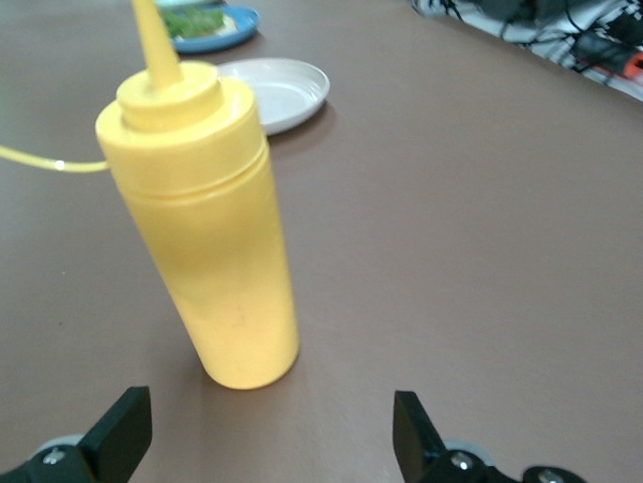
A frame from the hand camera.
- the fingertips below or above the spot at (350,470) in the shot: Above
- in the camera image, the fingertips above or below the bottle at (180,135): Below
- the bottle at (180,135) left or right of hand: Left
